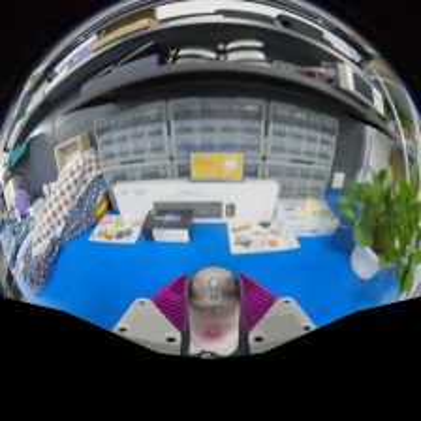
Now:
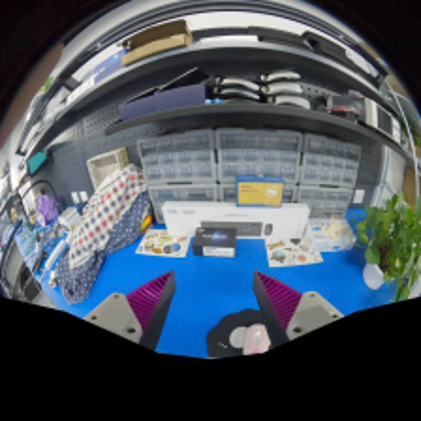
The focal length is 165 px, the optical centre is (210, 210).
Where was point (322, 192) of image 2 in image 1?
[294, 169]
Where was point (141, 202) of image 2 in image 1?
[97, 185]
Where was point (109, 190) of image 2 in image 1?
[67, 174]
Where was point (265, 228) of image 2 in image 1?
[227, 208]
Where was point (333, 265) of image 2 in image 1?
[312, 251]
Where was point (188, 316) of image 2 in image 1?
hidden
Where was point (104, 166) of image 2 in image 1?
[69, 153]
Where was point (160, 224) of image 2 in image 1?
[116, 210]
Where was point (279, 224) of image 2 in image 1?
[242, 204]
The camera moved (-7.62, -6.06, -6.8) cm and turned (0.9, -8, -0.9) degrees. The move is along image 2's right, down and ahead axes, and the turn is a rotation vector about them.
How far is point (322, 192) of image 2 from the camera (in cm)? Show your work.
Match in image 1: (294, 169)
Lens distortion: too large to triangulate
Depth by eye ~ 52.9 cm
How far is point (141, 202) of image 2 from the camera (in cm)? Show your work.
Match in image 1: (97, 185)
Lens distortion: too large to triangulate
Depth by eye ~ 65.3 cm
